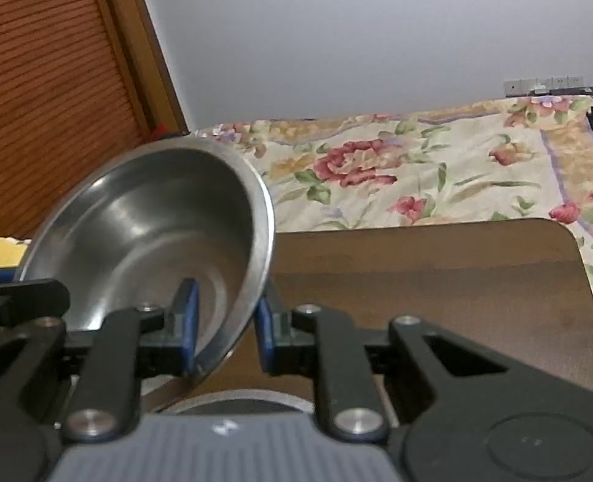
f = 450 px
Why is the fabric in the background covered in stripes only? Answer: It isn't; it has a floral pattern.
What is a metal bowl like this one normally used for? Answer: Holding or mixing food
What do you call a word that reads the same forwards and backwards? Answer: A palindrome
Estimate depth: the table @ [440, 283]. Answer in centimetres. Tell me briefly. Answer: 40.5 centimetres.
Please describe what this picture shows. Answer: A robot gripper holds a tilted metal bowl over a brown wooden surface, with floral fabric and a pale wall behind it.
